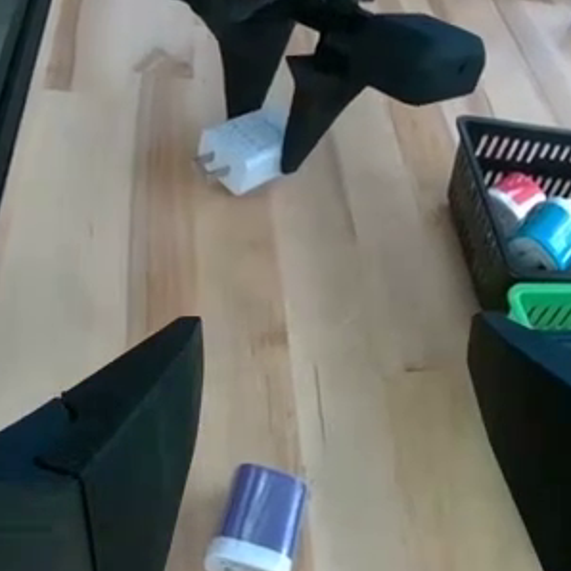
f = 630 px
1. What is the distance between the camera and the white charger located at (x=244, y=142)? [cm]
33.9
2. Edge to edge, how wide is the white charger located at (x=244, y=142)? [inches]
1.9
